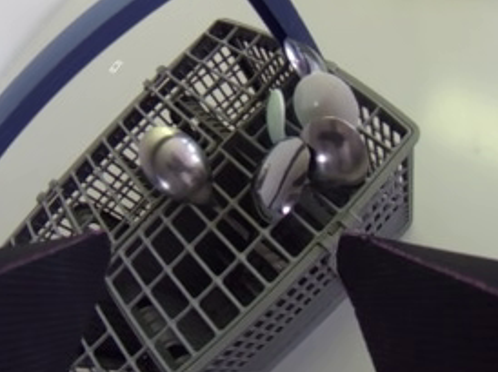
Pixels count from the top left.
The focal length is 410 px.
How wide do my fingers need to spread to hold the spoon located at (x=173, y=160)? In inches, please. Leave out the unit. 1.2
